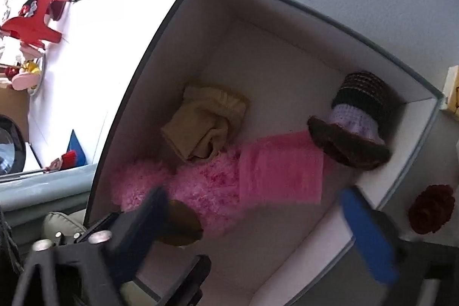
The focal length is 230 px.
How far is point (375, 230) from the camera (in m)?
0.077
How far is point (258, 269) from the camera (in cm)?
23.8
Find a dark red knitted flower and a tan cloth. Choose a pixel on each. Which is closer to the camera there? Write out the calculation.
Dark red knitted flower: pixel (431, 210), depth ≈ 16.7 cm
Tan cloth: pixel (208, 118), depth ≈ 21.0 cm
Compare the depths: 16.7 < 21.0
Answer: dark red knitted flower
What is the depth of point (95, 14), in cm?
105.5
